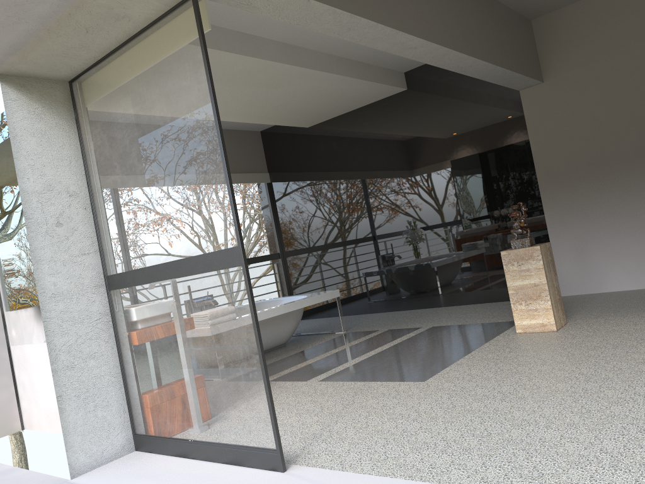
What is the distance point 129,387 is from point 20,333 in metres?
2.48

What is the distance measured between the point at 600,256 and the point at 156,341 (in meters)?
5.07

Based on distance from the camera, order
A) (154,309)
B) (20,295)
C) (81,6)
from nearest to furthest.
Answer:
(154,309) < (81,6) < (20,295)

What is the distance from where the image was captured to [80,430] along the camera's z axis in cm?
318

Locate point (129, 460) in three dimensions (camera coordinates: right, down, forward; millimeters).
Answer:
(-1119, 1301, 3237)

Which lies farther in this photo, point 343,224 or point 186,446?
point 343,224

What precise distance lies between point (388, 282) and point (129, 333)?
17.4 ft

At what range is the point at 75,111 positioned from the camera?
3455mm

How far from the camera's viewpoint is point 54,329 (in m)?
3.16

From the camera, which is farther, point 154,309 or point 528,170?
point 528,170

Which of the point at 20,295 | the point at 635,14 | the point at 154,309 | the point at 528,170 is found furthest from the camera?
the point at 528,170

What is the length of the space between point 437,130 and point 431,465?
16.7ft

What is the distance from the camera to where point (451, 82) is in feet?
21.9

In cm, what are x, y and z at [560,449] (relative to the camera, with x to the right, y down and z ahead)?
(98, 87, 229)

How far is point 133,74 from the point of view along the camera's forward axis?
4734mm

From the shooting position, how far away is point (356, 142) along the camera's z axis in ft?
25.0

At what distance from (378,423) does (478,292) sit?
400 centimetres

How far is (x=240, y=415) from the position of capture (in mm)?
1842

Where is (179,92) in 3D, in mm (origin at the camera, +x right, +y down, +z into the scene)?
(-1095, -1106, 4288)

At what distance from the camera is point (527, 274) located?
4.55 metres

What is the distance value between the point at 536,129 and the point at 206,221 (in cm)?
787

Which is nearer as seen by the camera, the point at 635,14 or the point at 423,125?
the point at 635,14

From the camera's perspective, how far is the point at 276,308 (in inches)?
225
